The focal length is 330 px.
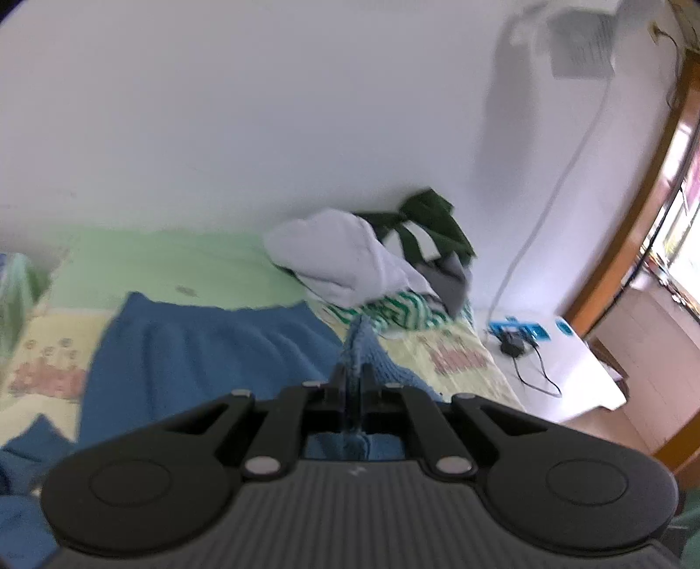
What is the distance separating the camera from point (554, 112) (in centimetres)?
63.1

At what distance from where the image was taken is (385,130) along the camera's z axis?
1.884 feet

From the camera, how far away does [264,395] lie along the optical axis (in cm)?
35.9

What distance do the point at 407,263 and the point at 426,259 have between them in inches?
1.42

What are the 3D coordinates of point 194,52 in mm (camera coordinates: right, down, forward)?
(-268, -386, 374)

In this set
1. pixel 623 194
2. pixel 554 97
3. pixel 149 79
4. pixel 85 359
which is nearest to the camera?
pixel 85 359

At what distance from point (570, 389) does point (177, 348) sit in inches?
38.39

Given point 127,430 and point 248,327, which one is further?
point 248,327

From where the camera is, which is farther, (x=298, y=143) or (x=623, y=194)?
(x=623, y=194)

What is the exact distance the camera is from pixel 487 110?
59.7cm

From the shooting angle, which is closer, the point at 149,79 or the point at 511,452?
the point at 511,452

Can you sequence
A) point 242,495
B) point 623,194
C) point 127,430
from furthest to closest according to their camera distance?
point 623,194 → point 127,430 → point 242,495

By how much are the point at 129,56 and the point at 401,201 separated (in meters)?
0.623

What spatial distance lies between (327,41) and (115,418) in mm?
621

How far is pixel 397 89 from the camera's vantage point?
0.526 m

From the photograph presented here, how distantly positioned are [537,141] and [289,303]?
2.335 ft

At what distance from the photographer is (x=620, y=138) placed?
2.435ft

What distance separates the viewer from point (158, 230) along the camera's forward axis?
0.547 metres

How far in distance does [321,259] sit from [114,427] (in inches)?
14.95

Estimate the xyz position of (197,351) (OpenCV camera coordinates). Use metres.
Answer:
(-0.205, 0.078, 0.372)

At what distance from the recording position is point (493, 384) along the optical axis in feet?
1.684

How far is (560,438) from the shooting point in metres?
0.061

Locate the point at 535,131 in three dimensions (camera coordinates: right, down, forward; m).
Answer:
(0.440, -0.395, 0.657)
